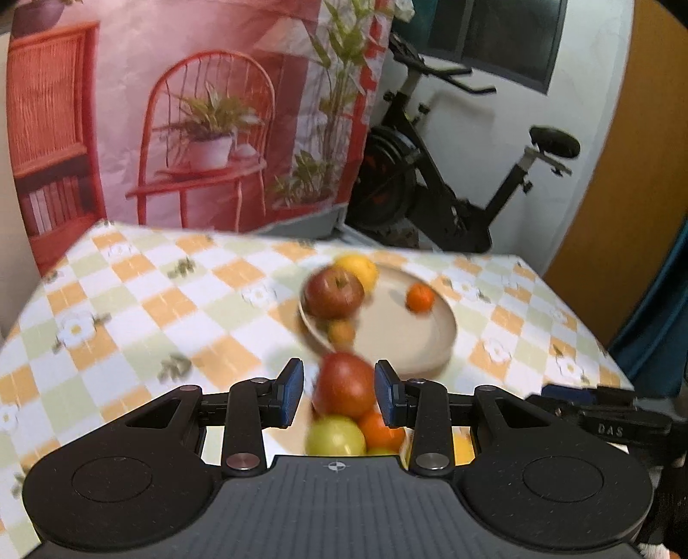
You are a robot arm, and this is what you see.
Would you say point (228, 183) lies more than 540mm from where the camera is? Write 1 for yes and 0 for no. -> 1
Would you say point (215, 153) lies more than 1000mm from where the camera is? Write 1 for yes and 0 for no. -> 0
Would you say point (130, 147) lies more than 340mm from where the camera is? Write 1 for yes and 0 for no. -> 1
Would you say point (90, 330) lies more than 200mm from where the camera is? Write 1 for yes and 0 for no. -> 1
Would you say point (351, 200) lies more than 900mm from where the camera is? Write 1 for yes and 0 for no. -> 1
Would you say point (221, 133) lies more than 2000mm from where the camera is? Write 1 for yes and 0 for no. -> 0
